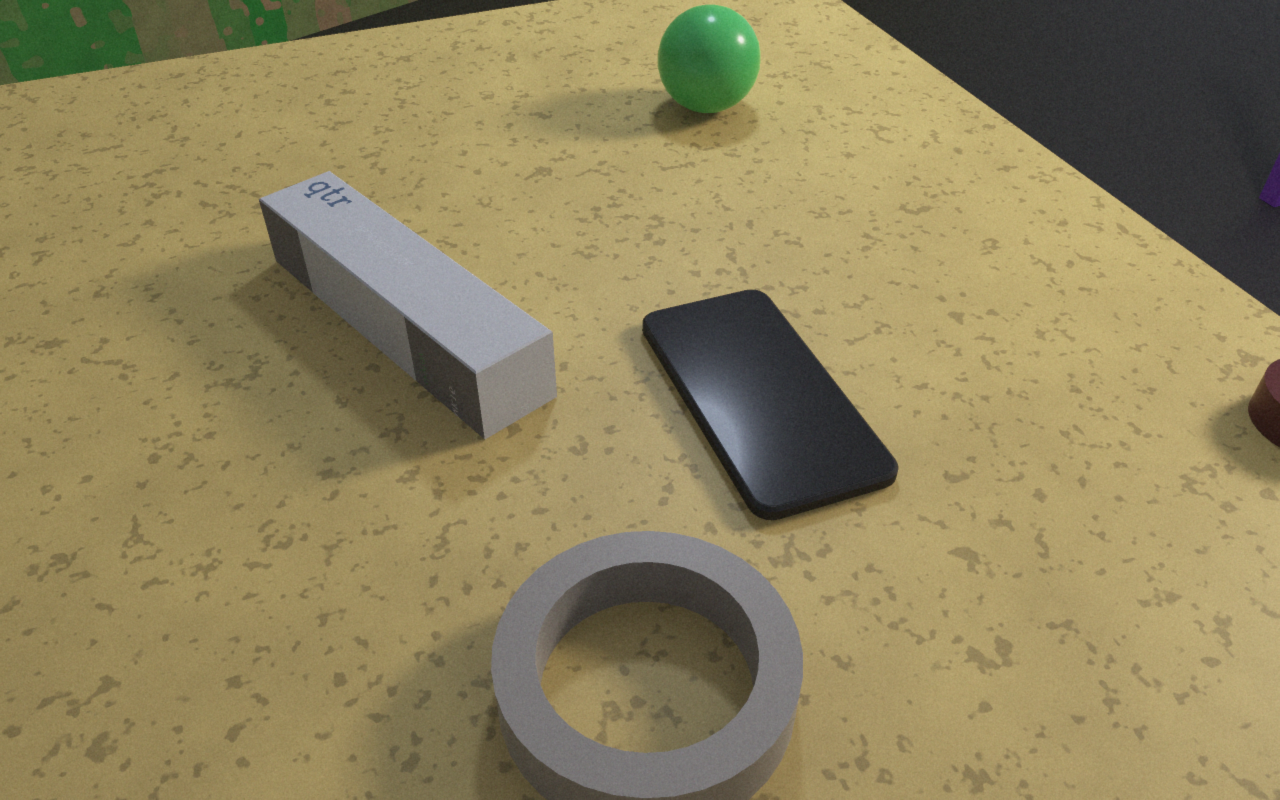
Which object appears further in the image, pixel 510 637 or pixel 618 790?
pixel 510 637

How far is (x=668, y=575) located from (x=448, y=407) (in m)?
0.147

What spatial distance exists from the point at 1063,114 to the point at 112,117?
244.6 cm

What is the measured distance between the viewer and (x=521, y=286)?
551mm

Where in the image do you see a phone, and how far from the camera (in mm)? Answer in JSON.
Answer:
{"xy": [767, 405], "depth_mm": 470}

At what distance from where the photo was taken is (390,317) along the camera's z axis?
1.576 ft

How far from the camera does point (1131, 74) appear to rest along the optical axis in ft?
9.142

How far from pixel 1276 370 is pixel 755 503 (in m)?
0.250

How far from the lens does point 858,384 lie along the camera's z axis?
0.494 m

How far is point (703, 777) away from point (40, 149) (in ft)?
1.921

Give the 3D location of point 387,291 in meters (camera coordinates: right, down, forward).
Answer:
(-0.116, -0.050, 0.480)

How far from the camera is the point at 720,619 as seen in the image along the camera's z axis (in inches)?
15.29

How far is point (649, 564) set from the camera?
0.385m

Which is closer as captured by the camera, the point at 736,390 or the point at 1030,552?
the point at 1030,552

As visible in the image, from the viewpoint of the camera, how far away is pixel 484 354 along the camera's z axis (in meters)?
0.447

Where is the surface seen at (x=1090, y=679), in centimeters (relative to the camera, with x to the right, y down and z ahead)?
(16.2, 10.0, 37.6)

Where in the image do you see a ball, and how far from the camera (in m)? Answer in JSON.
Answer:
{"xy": [709, 58], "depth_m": 0.645}

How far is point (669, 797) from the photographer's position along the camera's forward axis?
31.8 cm

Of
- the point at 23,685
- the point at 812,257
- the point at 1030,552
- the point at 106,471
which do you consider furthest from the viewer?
the point at 812,257
